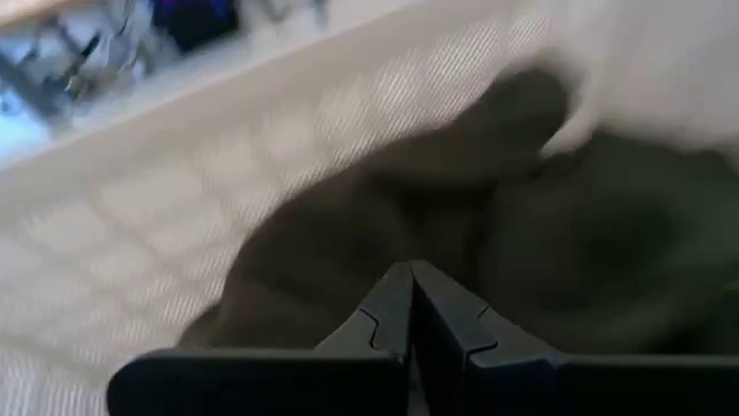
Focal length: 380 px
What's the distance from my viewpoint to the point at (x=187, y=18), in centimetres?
284.8 centimetres
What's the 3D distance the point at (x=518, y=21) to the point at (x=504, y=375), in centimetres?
17.7 centimetres
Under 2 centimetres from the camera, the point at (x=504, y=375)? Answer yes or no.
no
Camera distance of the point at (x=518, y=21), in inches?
6.9 inches
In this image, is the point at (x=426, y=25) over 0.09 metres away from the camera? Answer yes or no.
yes
